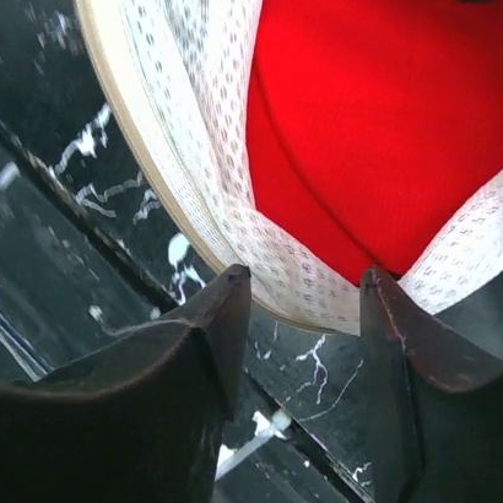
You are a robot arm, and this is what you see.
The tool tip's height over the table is 8.3 centimeters.
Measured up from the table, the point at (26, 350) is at 0.0 centimeters.
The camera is 22.7 centimeters above the table.
